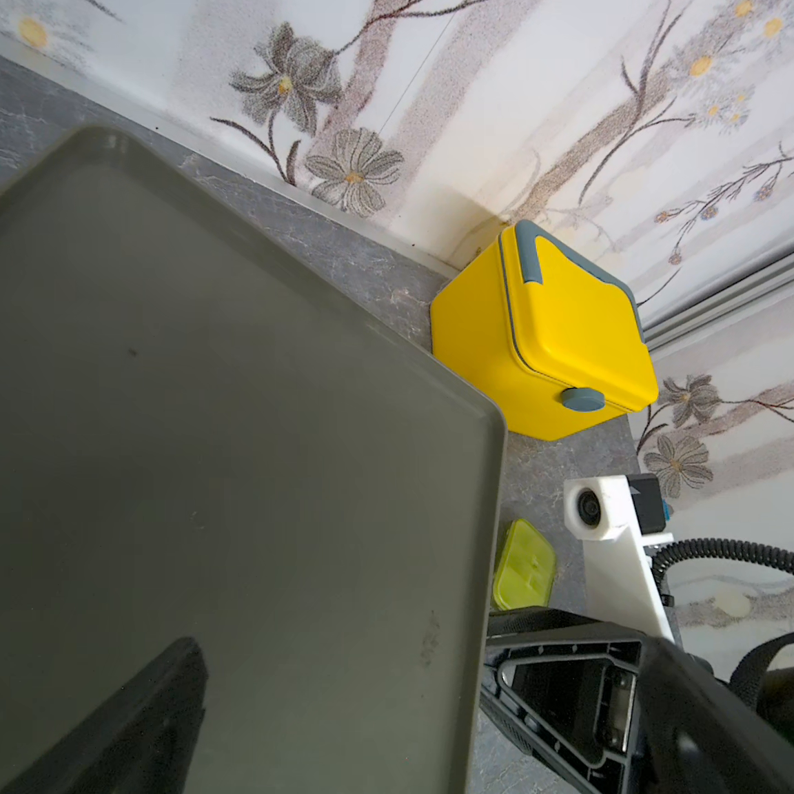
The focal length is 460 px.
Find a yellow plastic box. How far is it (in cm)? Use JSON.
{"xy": [533, 321], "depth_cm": 41.5}
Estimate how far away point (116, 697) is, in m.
0.075
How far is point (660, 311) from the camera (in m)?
0.835
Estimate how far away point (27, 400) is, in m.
0.119
